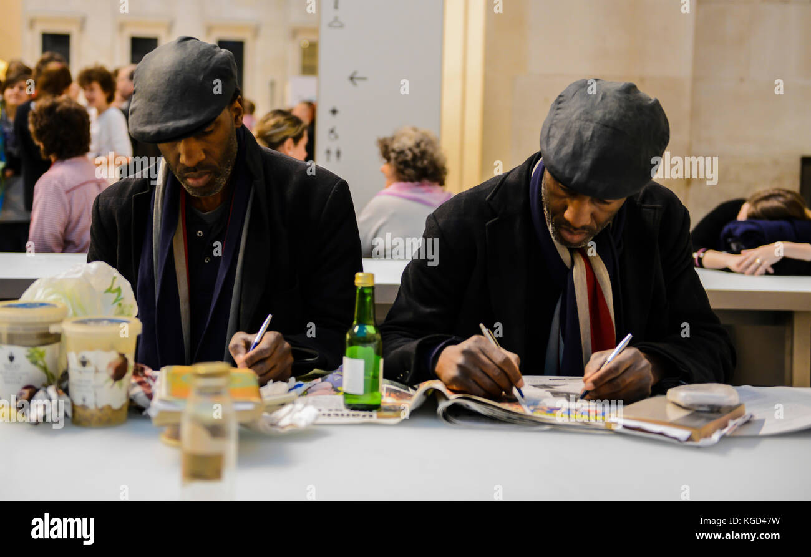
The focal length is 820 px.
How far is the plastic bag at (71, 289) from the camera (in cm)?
148.5
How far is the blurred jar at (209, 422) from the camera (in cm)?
91.7
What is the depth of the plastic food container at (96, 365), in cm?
134.0
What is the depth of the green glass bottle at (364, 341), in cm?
143.2
